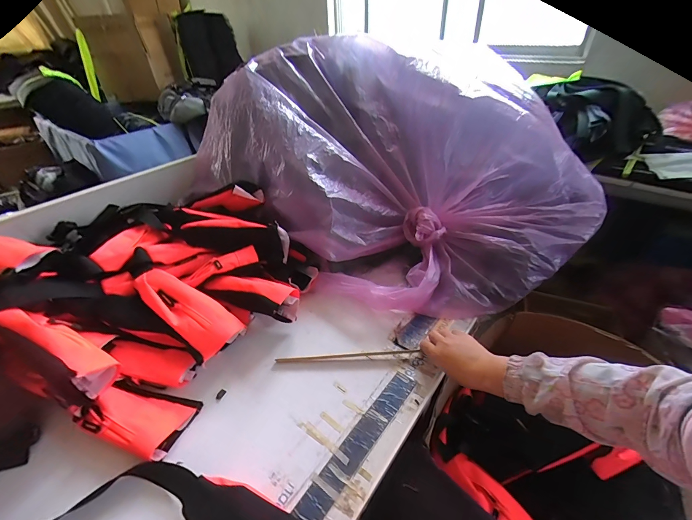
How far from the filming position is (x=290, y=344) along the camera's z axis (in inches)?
25.63

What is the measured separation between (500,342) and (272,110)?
971mm

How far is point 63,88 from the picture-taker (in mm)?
1863

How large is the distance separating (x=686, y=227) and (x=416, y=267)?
1.172 metres

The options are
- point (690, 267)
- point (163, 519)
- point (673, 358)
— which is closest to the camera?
point (163, 519)

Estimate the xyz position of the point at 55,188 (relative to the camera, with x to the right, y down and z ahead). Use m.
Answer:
(-1.546, -0.381, 1.709)

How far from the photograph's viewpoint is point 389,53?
0.868 m

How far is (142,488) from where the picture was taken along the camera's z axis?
447 mm

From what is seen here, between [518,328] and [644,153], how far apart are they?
2.824 ft

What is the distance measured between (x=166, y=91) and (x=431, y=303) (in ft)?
7.886

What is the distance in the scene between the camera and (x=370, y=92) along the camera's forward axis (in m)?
0.884

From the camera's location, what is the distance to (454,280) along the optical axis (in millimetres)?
674

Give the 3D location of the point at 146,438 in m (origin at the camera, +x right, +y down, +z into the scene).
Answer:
(-0.294, 0.263, 0.473)

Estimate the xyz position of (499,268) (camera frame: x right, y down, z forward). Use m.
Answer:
(0.321, 0.017, 0.671)

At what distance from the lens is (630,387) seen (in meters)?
0.355

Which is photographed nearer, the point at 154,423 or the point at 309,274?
the point at 154,423

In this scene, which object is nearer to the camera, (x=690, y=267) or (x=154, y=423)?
(x=154, y=423)

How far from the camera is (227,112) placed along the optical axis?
88.5 cm

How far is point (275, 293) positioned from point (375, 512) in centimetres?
40.5

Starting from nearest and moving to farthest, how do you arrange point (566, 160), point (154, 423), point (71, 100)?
point (154, 423) < point (566, 160) < point (71, 100)

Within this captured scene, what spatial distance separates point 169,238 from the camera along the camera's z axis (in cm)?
73.4

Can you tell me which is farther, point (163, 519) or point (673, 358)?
point (673, 358)

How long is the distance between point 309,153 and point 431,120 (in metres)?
0.294
